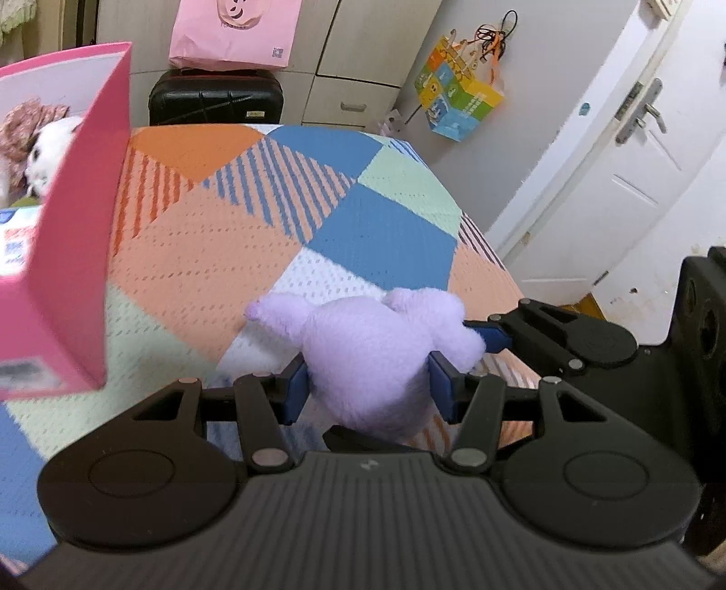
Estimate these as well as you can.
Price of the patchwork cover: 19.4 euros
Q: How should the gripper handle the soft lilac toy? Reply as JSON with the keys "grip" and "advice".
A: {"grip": "gentle", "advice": "Hold it around the body with light pressure and avoid pulling on the parts that stick out."}
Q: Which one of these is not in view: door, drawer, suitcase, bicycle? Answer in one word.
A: Bicycle
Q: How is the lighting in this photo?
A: Bright enough to see clearly
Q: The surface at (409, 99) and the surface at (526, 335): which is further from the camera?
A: The surface at (409, 99) is deeper.
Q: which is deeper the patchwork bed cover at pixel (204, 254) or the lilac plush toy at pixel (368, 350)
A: The patchwork bed cover is deeper.
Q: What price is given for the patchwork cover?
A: The patchwork cover is priced at 19.4 euros.
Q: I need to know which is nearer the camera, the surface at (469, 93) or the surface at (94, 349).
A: Going with the surface at (94, 349).
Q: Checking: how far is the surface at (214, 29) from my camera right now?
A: About 59.2 centimeters from the camera.
